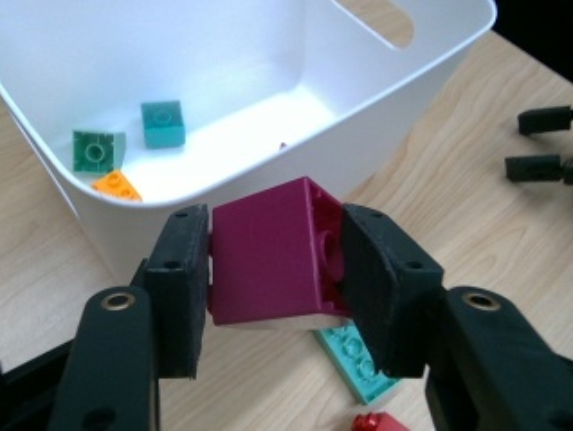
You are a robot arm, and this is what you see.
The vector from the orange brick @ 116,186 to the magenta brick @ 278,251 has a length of 205 millimeters.
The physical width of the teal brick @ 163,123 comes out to 31 millimeters.
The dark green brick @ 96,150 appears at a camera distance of 290 millimeters.
